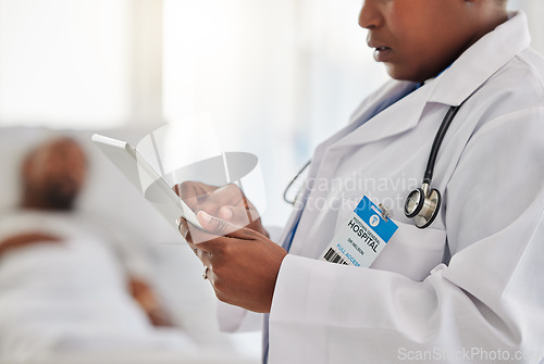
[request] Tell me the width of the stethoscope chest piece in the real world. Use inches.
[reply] 1.7
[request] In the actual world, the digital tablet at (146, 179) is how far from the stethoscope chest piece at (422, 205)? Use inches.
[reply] 11.1
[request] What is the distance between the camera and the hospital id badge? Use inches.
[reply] 35.3
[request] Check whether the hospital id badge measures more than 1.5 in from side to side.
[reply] Yep.
